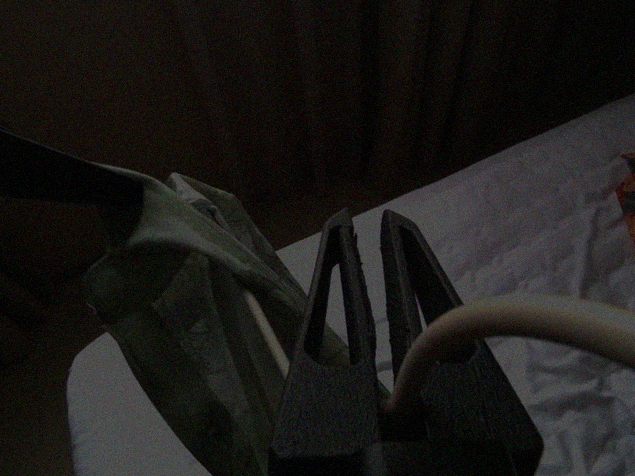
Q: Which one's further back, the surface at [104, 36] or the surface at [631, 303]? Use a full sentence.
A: Between the surface at [104, 36] and the surface at [631, 303], the one lying at greater depth is the surface at [104, 36].
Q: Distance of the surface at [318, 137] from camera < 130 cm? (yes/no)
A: no
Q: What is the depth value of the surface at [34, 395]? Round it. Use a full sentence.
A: The surface at [34, 395] sits 130 cm from the camera.
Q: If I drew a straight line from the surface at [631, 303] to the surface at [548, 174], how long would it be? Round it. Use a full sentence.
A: The actual distance between the surface at [631, 303] and the surface at [548, 174] is close to 30 cm.
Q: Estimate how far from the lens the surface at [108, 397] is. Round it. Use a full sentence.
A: Relative to the camera, the surface at [108, 397] sits at a depth of 68 cm.
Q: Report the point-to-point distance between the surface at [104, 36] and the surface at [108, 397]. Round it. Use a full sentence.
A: Taking depth into account, the surface at [104, 36] and the surface at [108, 397] are 99 cm apart.
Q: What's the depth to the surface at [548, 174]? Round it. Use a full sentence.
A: The surface at [548, 174] appears at a camera distance of 90 cm.
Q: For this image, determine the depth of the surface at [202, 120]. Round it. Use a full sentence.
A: In camera coordinates, the surface at [202, 120] has a depth of 155 cm.
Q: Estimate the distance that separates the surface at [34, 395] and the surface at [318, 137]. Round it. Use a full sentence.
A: The real-world distance between the surface at [34, 395] and the surface at [318, 137] is approximately 127 cm.
